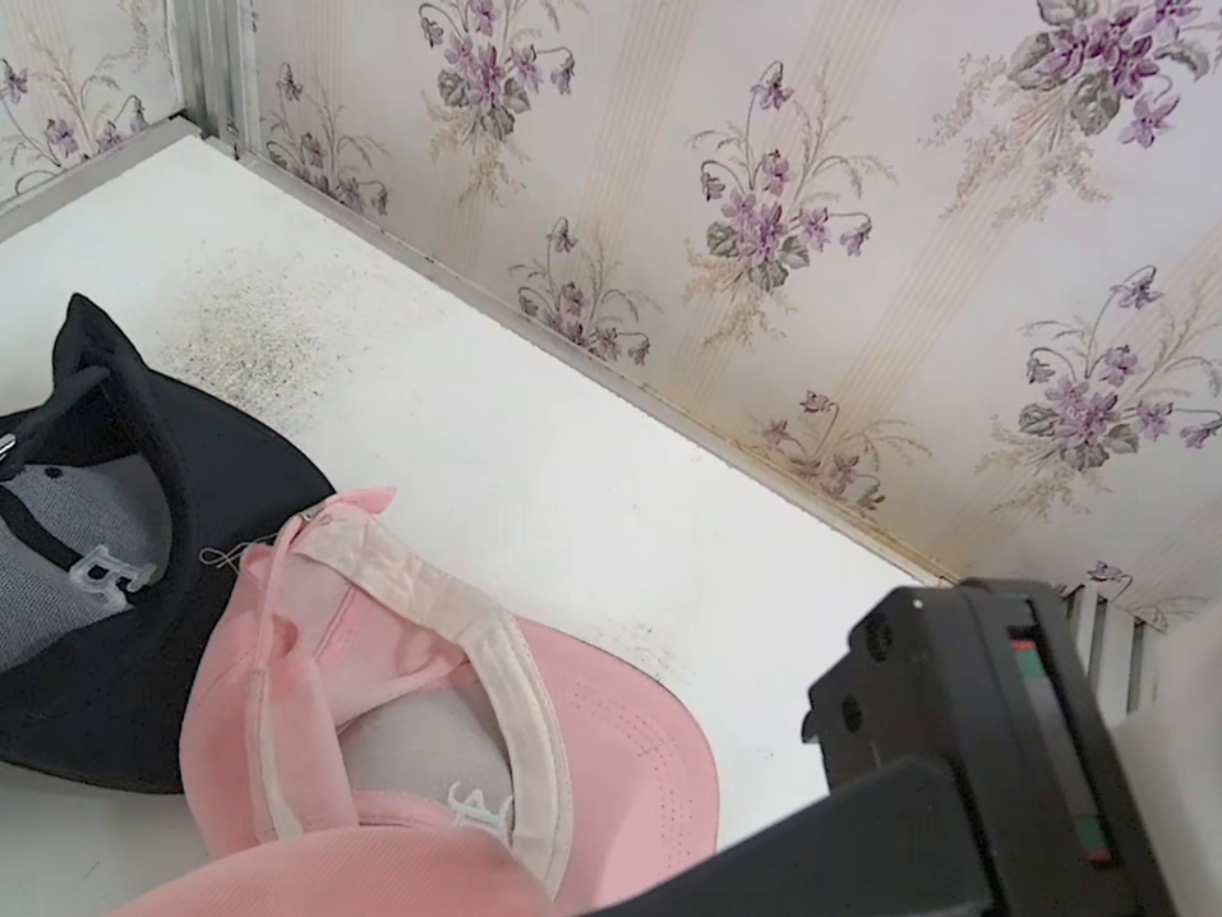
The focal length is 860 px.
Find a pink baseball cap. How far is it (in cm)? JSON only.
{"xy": [384, 708], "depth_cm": 42.0}
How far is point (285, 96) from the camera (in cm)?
65.9
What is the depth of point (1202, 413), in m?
0.513
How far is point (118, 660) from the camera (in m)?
0.388
